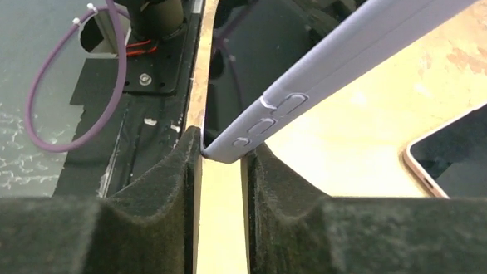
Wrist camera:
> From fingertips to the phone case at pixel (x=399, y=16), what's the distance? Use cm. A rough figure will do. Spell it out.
Ten centimetres
